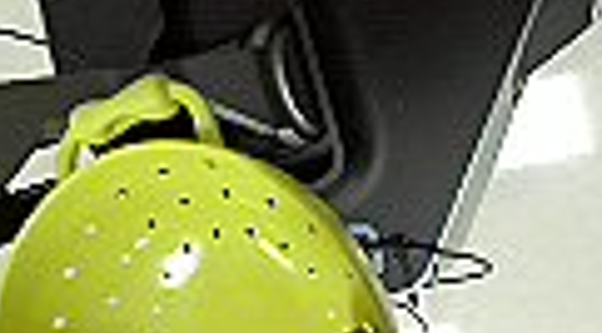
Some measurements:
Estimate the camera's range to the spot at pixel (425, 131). 39.7 cm.
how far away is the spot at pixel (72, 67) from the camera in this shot 62.7 cm.
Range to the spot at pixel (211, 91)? 36.0 cm.
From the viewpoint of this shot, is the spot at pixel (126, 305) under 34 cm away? Yes.
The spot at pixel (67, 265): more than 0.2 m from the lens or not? No.
